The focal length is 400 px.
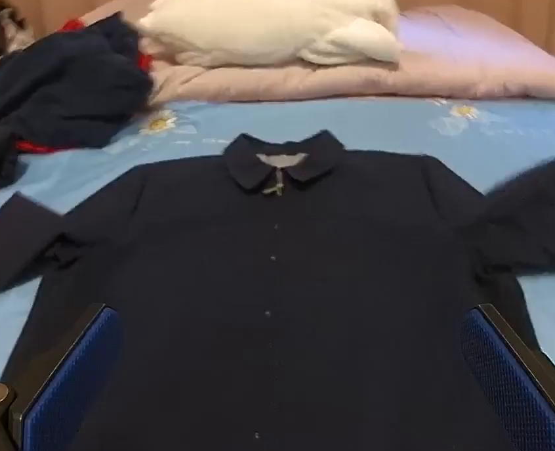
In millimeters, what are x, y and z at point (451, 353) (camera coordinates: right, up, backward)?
(149, -114, -317)

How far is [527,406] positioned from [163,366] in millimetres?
314

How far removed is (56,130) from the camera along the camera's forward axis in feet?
2.16

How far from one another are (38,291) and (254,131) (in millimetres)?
440

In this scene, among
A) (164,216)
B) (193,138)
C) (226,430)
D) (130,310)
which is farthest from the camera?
(193,138)

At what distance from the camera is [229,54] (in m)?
0.75

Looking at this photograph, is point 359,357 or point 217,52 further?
point 217,52

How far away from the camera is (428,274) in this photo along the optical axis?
1.234ft

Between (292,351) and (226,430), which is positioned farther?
(292,351)

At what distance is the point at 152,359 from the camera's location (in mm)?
339

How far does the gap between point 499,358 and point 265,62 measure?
2.502 ft

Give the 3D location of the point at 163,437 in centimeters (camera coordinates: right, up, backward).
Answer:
(-9.0, -16.7, -27.8)

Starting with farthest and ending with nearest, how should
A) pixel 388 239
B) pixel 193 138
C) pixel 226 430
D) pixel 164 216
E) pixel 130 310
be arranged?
pixel 193 138
pixel 164 216
pixel 388 239
pixel 130 310
pixel 226 430

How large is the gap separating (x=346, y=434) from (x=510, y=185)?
0.33 metres

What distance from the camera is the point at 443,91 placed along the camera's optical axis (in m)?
0.74

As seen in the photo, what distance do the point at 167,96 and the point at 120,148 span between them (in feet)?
0.55

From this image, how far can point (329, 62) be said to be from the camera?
2.465ft

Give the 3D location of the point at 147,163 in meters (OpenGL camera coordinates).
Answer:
(-0.214, 0.098, -0.632)

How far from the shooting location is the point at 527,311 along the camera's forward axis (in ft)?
1.06

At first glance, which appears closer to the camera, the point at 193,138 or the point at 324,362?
the point at 324,362

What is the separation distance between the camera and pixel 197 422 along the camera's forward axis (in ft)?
0.95

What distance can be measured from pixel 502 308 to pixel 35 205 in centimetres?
56.5

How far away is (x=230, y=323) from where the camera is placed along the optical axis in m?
0.37
